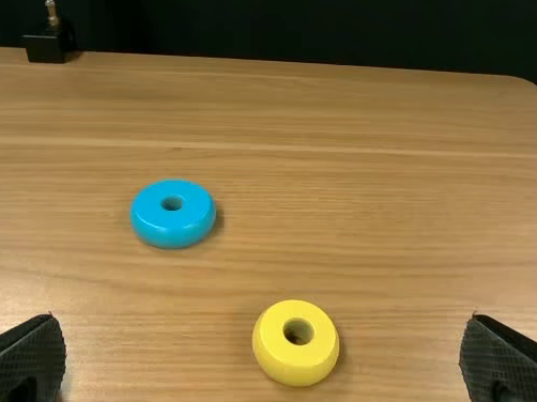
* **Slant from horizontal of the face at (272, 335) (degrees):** 1
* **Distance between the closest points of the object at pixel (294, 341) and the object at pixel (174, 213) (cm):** 8.1
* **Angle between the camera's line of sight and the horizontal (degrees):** 40
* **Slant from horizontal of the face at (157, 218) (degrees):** 4
